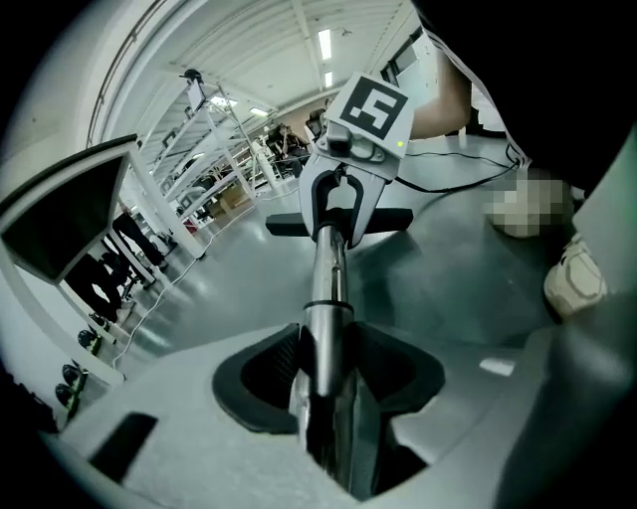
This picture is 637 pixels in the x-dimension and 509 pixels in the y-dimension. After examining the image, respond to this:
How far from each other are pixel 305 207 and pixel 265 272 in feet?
0.71

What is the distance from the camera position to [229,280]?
15.26 inches

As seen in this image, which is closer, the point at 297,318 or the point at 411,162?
the point at 297,318

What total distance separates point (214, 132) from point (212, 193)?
0.79 meters

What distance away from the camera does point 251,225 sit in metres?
0.72

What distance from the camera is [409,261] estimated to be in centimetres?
22.4

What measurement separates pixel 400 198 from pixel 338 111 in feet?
1.03

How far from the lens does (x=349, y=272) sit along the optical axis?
25.7cm

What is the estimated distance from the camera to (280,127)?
6.922 ft

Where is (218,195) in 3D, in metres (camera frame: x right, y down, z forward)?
(-1.418, -0.759, 1.715)

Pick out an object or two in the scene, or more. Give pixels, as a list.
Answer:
- tube (328, 287)

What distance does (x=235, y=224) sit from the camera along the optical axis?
2.978 ft

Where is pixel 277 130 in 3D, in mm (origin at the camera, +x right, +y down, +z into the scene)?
(-812, -2108, 2140)

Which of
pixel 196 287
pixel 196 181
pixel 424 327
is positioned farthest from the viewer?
pixel 196 181

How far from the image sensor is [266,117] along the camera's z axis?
4692mm

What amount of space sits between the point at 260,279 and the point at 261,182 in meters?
7.08

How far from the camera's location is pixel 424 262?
21.0 centimetres

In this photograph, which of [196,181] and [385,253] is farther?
[196,181]
